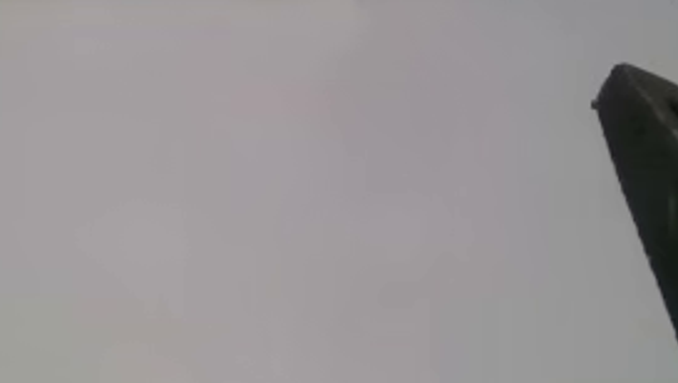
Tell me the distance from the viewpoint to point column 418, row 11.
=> about 18.8 inches
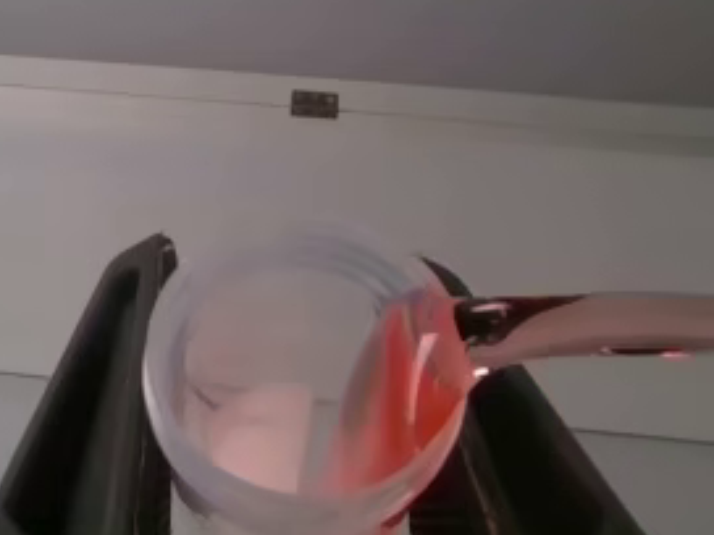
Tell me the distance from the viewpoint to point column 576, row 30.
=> about 40.6 inches
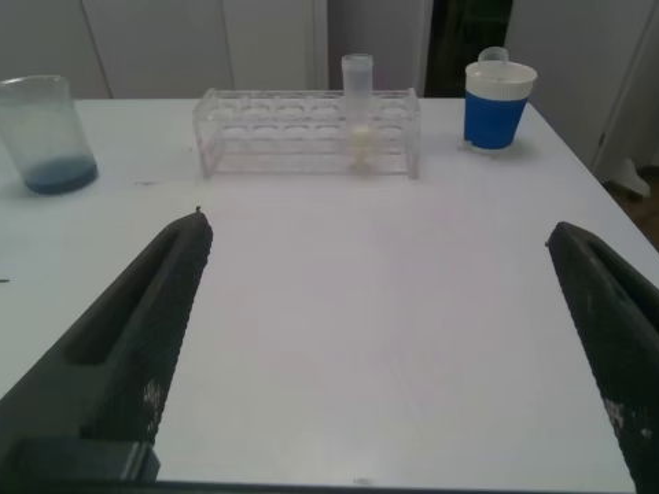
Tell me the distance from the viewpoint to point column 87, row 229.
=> about 17.0 inches
